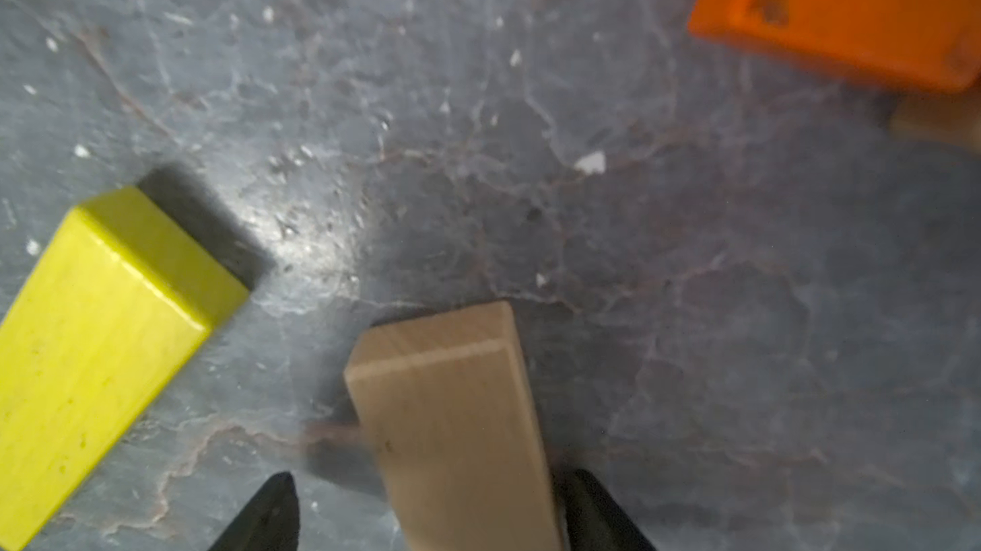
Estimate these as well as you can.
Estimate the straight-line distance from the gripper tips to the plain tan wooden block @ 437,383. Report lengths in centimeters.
3.7
